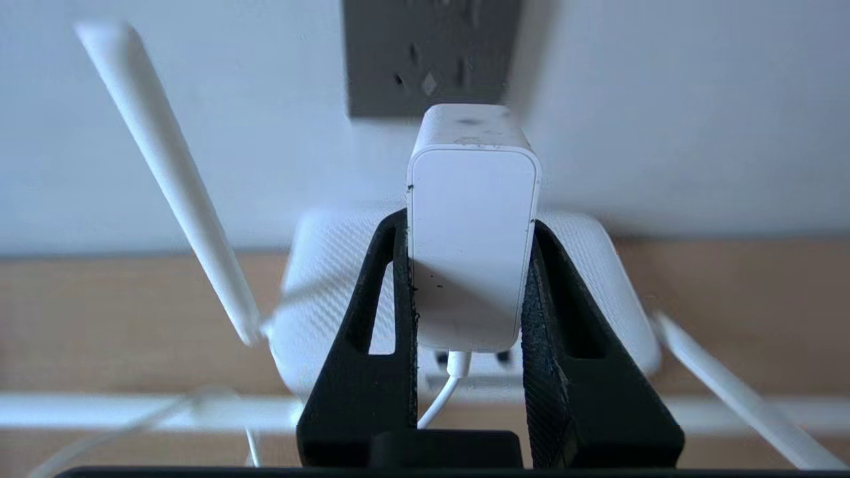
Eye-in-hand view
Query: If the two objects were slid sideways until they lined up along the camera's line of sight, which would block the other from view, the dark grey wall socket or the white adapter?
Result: the white adapter
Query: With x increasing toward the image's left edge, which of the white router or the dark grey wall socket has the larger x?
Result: the dark grey wall socket
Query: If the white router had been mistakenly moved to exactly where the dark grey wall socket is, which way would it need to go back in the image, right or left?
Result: right
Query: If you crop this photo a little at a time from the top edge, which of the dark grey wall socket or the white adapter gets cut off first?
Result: the dark grey wall socket
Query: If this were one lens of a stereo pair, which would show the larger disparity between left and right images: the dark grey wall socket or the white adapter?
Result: the white adapter
